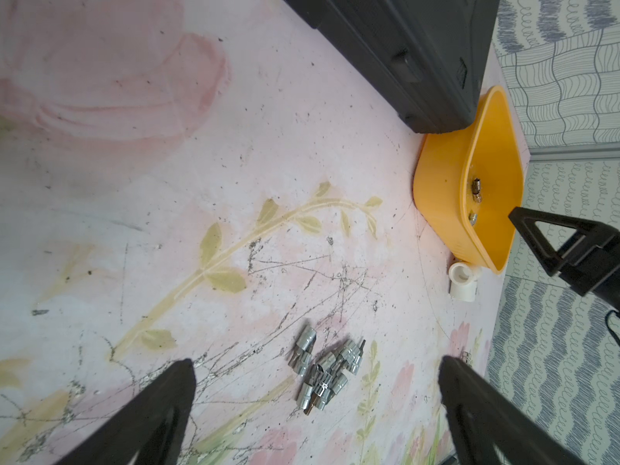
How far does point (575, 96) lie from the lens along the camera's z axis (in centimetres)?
52.3

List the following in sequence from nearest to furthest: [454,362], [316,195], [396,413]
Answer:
1. [454,362]
2. [316,195]
3. [396,413]

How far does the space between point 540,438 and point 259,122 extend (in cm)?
18.7

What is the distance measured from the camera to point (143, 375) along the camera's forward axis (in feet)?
0.507

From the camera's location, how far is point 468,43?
225 mm

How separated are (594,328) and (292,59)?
0.871 m

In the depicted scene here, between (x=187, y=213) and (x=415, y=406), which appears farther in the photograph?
(x=415, y=406)

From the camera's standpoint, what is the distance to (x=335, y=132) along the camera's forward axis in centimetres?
22.4

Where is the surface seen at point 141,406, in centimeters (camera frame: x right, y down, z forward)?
(-4.6, 4.5, 7.4)

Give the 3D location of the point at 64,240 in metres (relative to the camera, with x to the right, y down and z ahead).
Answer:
(-0.114, 0.003, 0.125)

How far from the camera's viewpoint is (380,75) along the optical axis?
0.219 metres

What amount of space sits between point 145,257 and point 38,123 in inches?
2.77

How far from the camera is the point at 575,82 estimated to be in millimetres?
491

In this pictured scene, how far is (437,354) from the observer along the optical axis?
0.442m

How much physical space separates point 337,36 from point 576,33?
495mm

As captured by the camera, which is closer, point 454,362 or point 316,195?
point 454,362

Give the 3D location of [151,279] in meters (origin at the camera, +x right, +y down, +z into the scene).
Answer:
(-0.089, 0.025, 0.150)

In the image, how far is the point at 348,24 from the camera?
0.569 ft

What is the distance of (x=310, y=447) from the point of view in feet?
0.848

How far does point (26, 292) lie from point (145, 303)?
47 millimetres

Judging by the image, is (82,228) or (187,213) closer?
(82,228)

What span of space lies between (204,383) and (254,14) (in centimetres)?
22.9

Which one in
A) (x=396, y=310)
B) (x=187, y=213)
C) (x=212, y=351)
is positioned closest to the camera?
(x=187, y=213)
